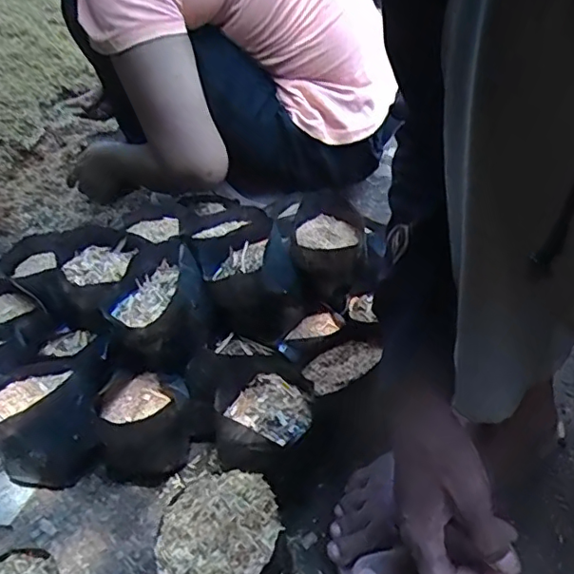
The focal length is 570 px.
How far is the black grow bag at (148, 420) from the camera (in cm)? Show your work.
Opposite edges: (145, 371), (146, 486)
Real size ~ 11.3 cm
Size in the image = sqrt((146 - 145)**2 + (486 - 371)**2) = 115 px
Distance from the camera = focal length * real size / size in the image = 570 * 11.3 / 115 = 56.0 cm
